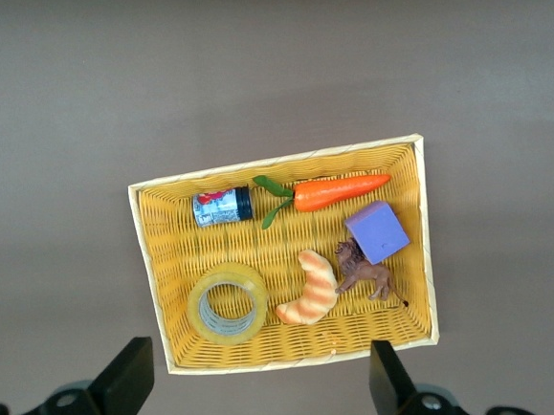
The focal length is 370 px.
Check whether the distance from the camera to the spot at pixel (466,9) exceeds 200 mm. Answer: yes
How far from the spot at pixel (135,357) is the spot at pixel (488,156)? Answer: approximately 550 mm
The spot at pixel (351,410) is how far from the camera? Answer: approximately 587 mm
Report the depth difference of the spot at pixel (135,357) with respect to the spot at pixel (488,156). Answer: approximately -396 mm
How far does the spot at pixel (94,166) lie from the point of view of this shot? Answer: approximately 554 mm
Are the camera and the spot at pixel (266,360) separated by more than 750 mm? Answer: no
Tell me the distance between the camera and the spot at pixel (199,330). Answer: approximately 531 mm
